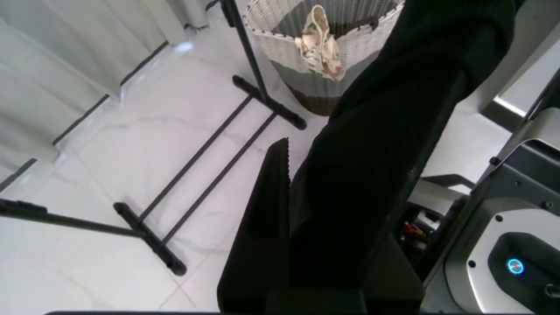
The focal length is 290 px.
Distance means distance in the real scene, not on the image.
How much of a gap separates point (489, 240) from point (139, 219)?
1114 mm

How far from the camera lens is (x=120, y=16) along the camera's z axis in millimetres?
1185

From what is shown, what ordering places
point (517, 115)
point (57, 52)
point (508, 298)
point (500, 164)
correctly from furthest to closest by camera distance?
1. point (57, 52)
2. point (517, 115)
3. point (500, 164)
4. point (508, 298)

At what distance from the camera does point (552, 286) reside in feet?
0.96

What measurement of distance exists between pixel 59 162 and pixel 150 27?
737 millimetres

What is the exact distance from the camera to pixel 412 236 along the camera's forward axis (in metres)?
0.82

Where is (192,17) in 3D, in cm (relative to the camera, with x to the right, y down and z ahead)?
(-40.5, -68.5, 134.5)

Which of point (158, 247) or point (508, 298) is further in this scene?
point (158, 247)

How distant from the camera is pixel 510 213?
30.4 cm

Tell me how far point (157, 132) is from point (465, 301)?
4.012 ft

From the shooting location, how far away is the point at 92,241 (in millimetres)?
1103

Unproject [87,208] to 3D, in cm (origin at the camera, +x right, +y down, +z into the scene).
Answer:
(-77.9, 19.9, 115.6)

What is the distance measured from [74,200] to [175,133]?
49.9 cm

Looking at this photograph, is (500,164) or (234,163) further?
(234,163)

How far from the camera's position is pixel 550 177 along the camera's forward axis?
326mm

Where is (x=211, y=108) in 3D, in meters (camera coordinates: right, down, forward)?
(-0.291, -0.229, 1.246)

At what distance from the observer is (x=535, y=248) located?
0.29 meters

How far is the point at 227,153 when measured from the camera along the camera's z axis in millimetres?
1156

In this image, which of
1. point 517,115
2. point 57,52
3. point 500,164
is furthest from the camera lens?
point 57,52

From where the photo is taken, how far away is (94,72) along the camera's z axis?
1212 millimetres

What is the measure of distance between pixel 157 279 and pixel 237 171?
482mm

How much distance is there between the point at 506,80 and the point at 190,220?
1.34 metres

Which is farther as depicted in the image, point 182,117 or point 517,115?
point 182,117
